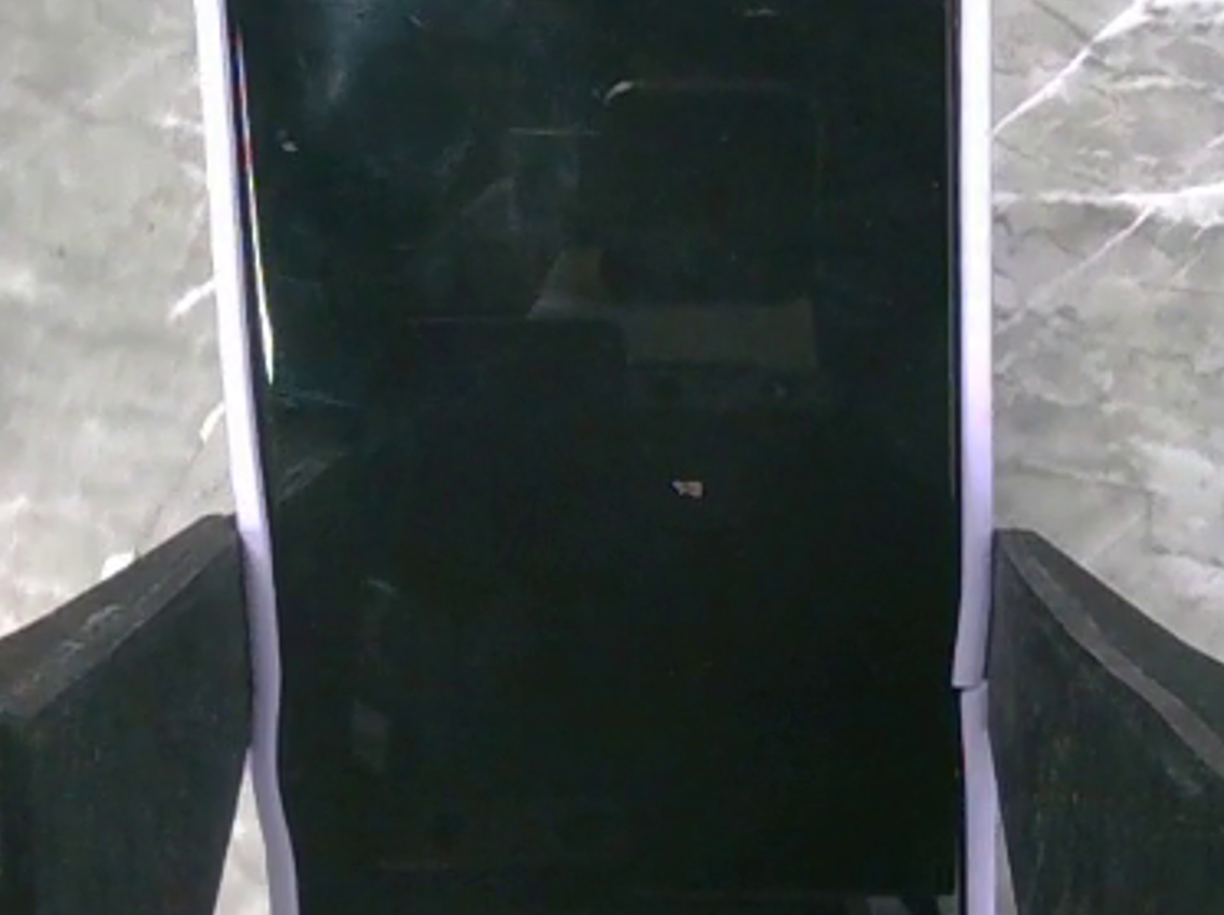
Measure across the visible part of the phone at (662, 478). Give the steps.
True size ~ 7.3 cm
Endpoints: (233, 483), (988, 475)
Size in pixels = sqrt((988 - 233)**2 + (483 - 475)**2) = 755 px
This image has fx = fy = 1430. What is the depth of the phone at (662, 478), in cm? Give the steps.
Depth = focal length * true size / size in pixels = 1430 * 7.3 / 755 = 13.8 cm
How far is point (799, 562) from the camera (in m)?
0.139
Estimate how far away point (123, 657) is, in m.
0.108
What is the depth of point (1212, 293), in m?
0.226
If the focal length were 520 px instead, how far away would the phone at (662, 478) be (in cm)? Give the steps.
Depth = focal length * true size / size in pixels = 520 * 7.3 / 755 = 5.0 cm
